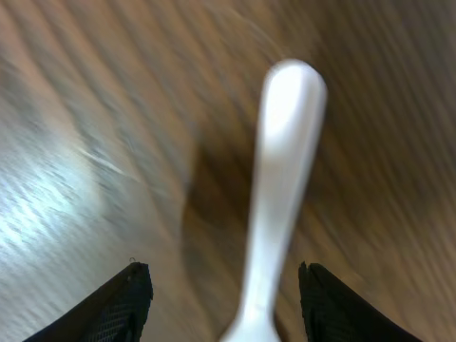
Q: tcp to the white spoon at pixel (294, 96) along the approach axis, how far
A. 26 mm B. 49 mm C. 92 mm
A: B
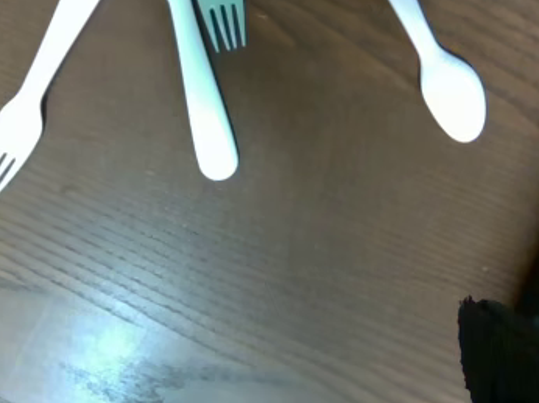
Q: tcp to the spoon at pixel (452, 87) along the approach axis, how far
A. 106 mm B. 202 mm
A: B
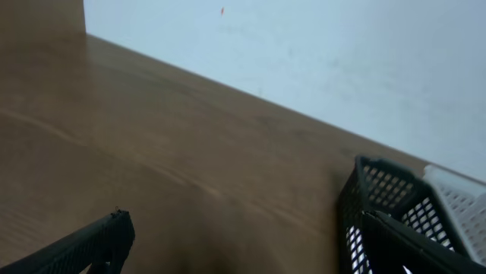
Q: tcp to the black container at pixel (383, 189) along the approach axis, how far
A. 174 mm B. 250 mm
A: B
